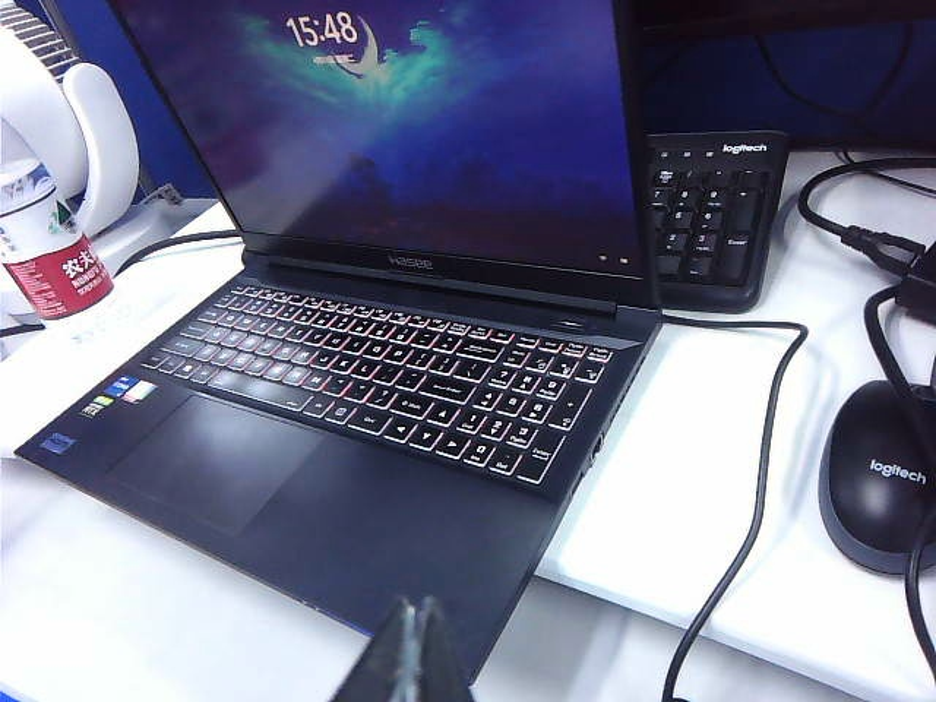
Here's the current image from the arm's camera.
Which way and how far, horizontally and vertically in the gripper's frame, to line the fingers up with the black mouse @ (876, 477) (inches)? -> 6.6 to the right, 4.1 down
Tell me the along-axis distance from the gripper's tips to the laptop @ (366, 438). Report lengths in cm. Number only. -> 23.5
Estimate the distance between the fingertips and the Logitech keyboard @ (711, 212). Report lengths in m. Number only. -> 0.411
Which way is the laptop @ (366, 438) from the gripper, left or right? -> left
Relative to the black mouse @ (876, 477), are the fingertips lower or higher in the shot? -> lower
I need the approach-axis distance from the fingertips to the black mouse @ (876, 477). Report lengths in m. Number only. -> 0.145
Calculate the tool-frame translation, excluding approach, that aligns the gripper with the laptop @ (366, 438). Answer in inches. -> 2.3 to the left, 6.3 down
